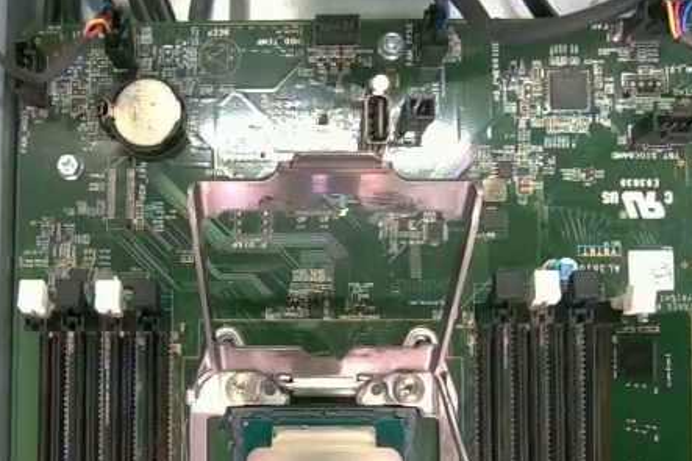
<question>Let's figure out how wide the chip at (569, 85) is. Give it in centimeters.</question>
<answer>1.2 cm.</answer>
